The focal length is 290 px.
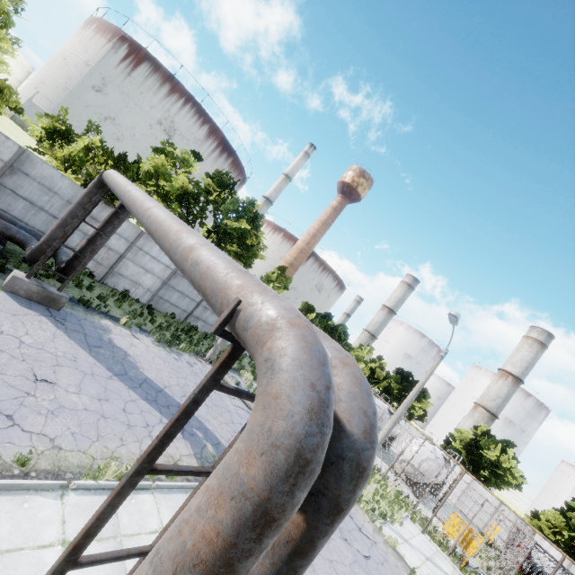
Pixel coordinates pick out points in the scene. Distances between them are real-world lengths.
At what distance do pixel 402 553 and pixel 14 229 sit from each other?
2102cm

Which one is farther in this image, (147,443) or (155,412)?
(155,412)

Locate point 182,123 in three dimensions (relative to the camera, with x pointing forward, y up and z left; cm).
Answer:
(6850, 3907, 2494)

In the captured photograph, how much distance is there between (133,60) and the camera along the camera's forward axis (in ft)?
208

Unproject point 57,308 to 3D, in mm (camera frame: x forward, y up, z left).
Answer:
(10562, -776, 8467)

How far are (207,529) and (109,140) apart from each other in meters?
80.9

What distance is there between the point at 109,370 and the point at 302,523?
955cm

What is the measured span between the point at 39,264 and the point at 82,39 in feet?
284

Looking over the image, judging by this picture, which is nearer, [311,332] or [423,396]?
[311,332]

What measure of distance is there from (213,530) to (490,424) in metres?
90.8

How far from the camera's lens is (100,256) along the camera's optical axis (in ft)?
51.0

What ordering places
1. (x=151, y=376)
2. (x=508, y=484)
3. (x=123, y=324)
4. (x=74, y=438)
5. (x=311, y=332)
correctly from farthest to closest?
1. (x=508, y=484)
2. (x=123, y=324)
3. (x=151, y=376)
4. (x=74, y=438)
5. (x=311, y=332)

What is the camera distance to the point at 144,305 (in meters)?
18.0

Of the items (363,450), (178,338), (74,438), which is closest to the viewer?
(363,450)

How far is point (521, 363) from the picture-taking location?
235 ft

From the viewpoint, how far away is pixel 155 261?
17.3 meters

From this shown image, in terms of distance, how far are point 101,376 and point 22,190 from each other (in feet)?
32.5

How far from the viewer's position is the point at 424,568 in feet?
43.8

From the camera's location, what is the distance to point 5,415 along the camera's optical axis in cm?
595

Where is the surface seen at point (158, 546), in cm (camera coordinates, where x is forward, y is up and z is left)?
(190, -171, 85)

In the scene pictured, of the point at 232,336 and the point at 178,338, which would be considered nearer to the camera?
the point at 232,336

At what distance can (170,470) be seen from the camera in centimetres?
293

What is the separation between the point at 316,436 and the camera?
184cm
